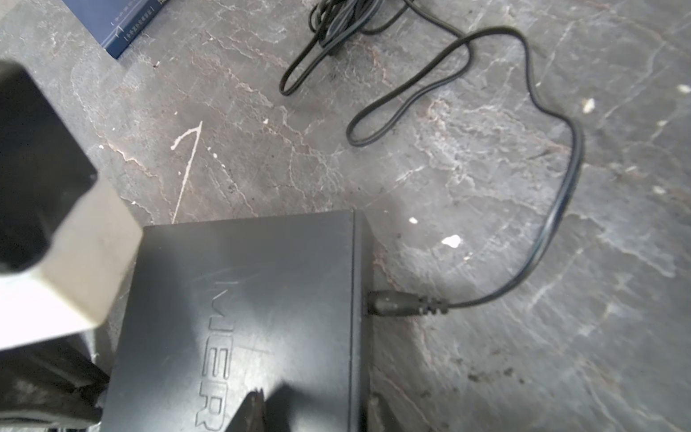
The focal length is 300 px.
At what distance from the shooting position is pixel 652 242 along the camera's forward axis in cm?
10.6

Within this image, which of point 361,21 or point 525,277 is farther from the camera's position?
point 361,21

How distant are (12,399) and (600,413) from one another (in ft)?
0.636

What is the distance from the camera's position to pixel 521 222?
0.117 m

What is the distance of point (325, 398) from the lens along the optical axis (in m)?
0.081

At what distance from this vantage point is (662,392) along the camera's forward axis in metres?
0.093

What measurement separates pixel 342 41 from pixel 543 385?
0.159 meters

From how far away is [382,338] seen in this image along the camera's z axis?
0.373 ft

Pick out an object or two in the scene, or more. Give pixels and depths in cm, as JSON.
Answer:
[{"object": "tabletop", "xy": [552, 339], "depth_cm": 10.3}]

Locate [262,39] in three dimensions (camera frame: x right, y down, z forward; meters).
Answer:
(-0.053, -0.103, 0.189)

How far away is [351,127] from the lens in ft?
0.489

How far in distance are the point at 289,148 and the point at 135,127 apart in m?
0.124

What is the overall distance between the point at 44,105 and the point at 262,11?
0.175m

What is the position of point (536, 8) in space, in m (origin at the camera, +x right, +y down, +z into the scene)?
(0.082, -0.084, 0.146)

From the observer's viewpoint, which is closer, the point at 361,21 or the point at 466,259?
the point at 466,259

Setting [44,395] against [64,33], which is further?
[64,33]

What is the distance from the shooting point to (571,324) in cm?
10.3

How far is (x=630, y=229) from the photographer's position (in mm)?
109
